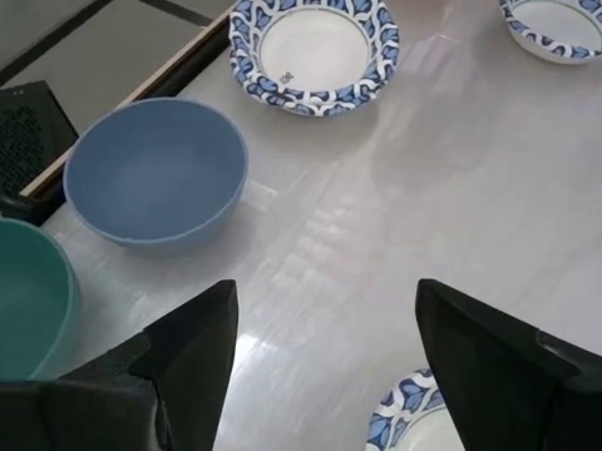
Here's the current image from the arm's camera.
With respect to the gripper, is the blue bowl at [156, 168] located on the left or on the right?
left
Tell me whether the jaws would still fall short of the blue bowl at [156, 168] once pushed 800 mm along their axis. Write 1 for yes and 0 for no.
0
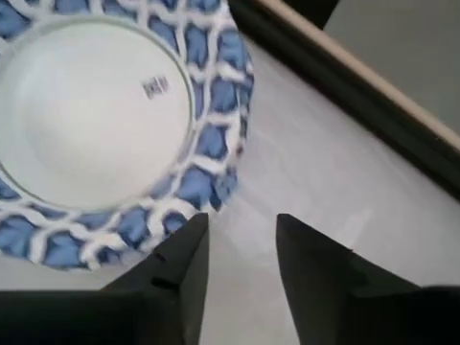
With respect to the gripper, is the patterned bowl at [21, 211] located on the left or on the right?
left
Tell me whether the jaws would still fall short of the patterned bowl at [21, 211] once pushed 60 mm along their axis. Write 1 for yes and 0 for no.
0
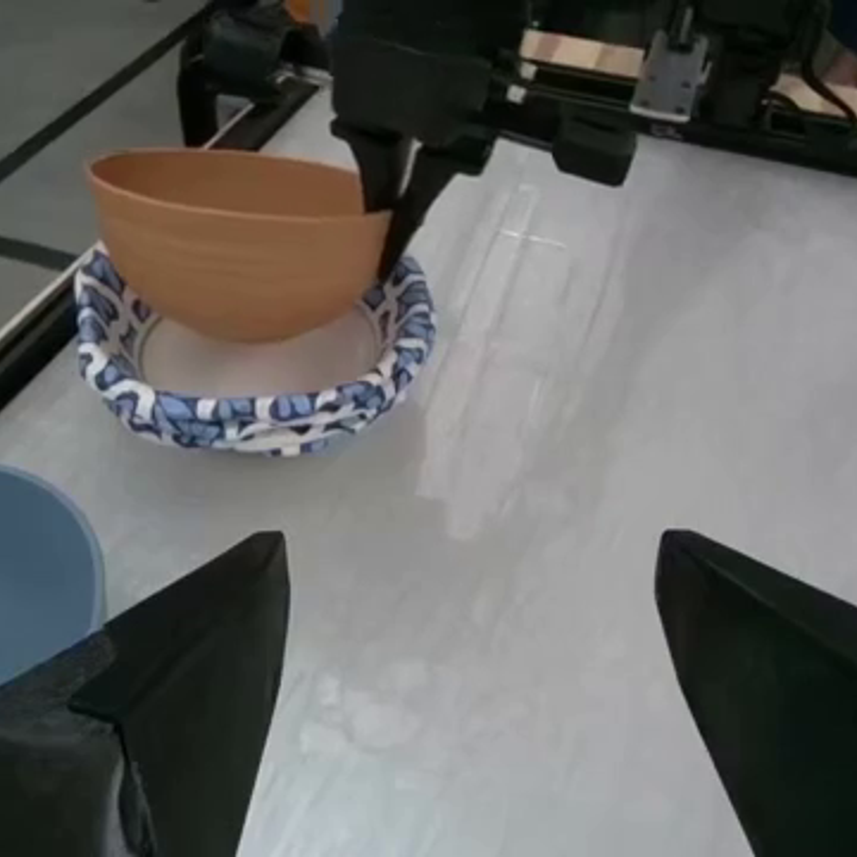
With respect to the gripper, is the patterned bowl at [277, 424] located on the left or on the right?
left
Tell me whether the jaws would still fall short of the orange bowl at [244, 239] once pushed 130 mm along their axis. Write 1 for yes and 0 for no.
1
